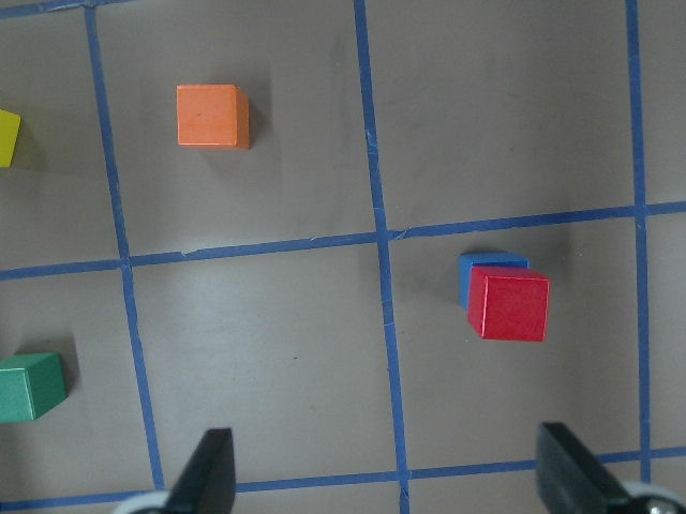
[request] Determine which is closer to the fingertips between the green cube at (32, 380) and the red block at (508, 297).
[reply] The red block
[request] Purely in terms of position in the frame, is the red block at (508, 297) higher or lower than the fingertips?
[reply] Higher
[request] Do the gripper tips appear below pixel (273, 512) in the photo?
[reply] No
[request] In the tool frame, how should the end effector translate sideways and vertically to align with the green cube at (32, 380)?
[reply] 0.294 m to the left and 0.085 m down
